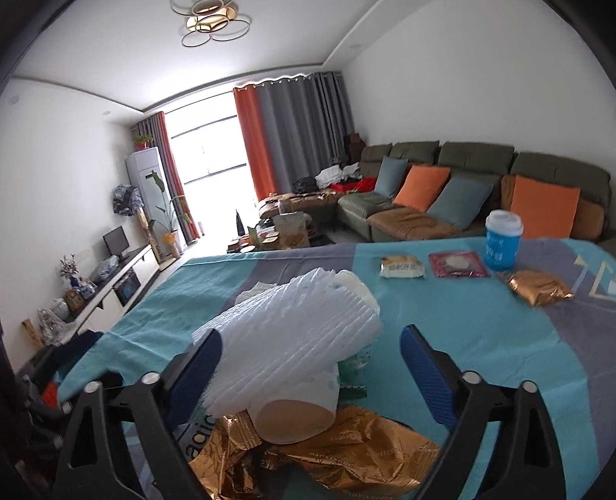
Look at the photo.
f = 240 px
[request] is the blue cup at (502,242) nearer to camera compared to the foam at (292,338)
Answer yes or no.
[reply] No.
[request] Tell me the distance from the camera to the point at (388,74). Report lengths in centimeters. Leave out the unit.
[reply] 189.1
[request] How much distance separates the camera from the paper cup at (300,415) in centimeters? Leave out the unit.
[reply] 11.8
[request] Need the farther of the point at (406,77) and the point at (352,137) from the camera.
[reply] point at (352,137)
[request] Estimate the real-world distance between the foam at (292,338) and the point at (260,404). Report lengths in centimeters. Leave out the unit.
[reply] 4.4
